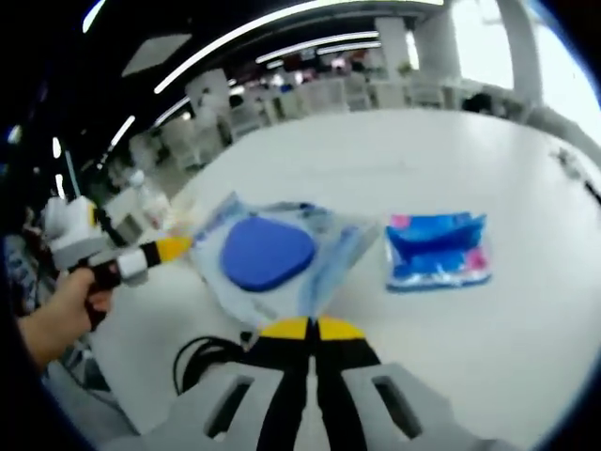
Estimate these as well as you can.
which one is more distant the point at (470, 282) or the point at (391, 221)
It would be the point at (391, 221).
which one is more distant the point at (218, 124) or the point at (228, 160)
It would be the point at (218, 124).
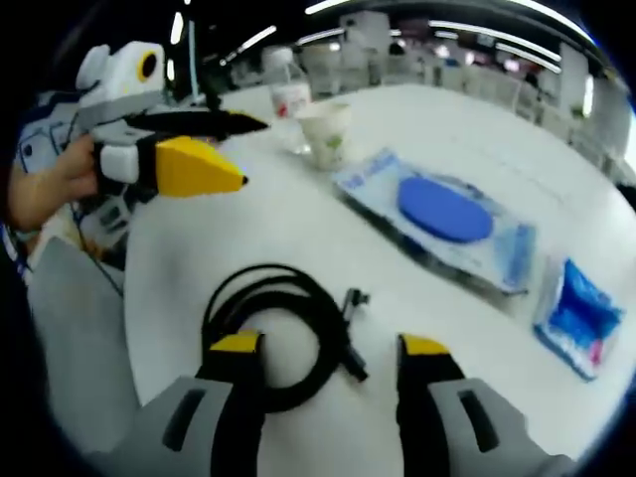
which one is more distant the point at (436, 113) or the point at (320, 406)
It would be the point at (436, 113).
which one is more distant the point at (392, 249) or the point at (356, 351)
It would be the point at (392, 249).
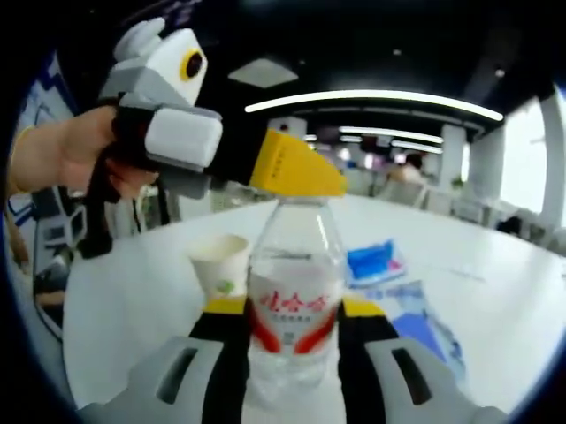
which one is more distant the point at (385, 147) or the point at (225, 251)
It would be the point at (385, 147).
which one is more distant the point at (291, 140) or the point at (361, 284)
It would be the point at (361, 284).
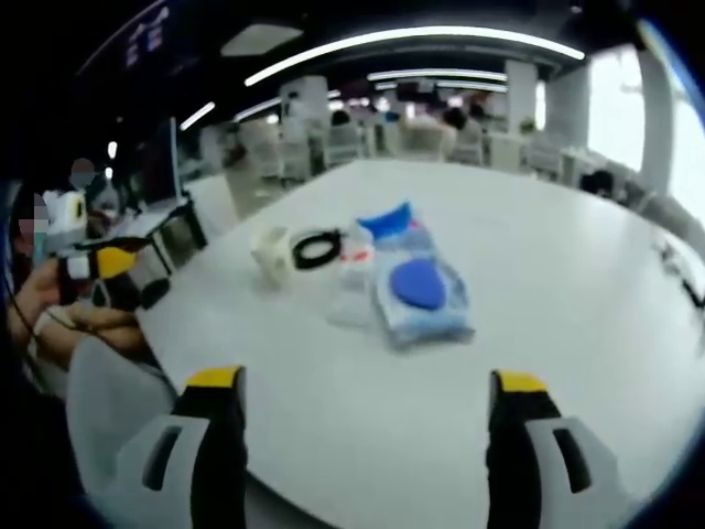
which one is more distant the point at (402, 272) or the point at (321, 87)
It would be the point at (321, 87).
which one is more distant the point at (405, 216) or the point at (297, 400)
It would be the point at (405, 216).
